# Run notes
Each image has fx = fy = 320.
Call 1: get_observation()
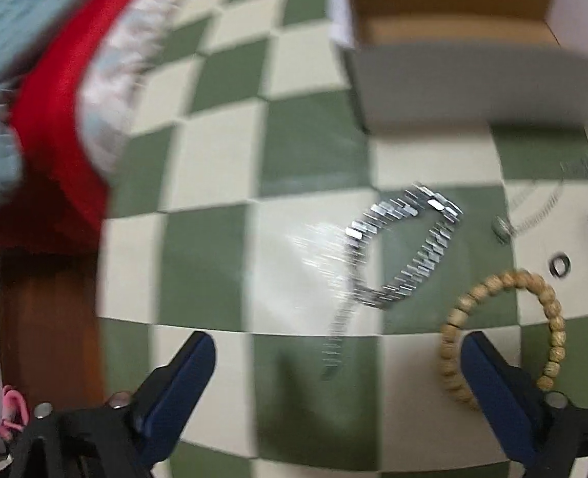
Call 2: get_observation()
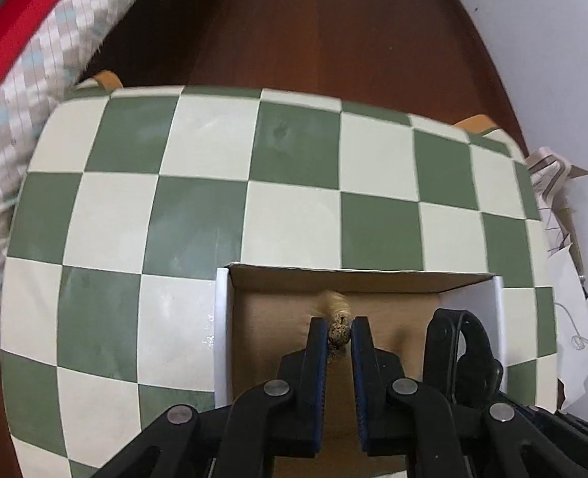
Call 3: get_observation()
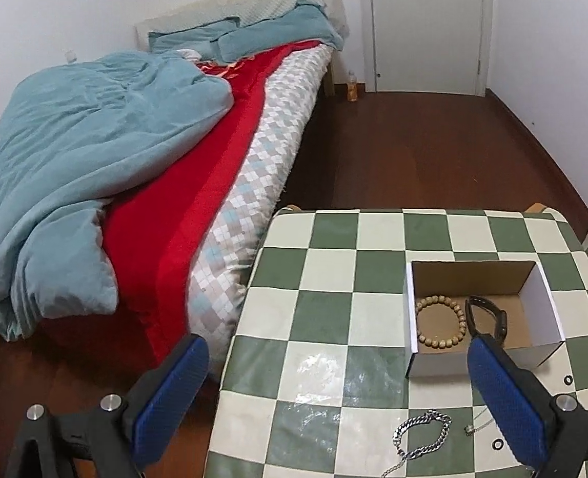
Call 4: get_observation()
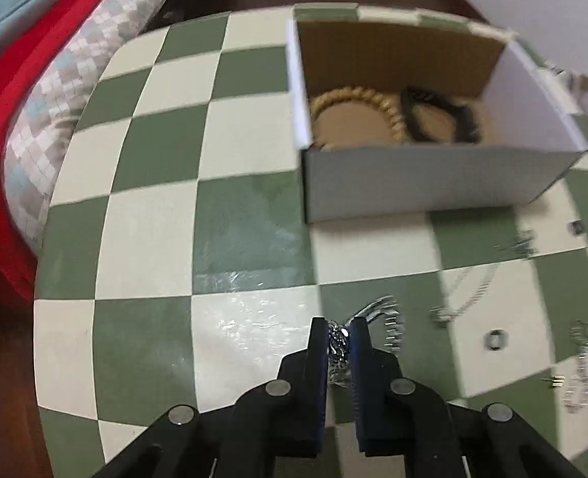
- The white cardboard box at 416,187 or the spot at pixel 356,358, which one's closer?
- The spot at pixel 356,358
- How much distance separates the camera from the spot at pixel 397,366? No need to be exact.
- 0.09 m
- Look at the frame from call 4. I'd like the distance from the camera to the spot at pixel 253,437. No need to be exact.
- 0.06 m
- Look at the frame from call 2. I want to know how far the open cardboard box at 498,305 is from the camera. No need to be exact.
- 0.18 m
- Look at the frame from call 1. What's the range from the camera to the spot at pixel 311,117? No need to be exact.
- 0.20 m
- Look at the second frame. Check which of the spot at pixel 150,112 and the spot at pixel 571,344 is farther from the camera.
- The spot at pixel 571,344
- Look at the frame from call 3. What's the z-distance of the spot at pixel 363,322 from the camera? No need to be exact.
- 0.39 m
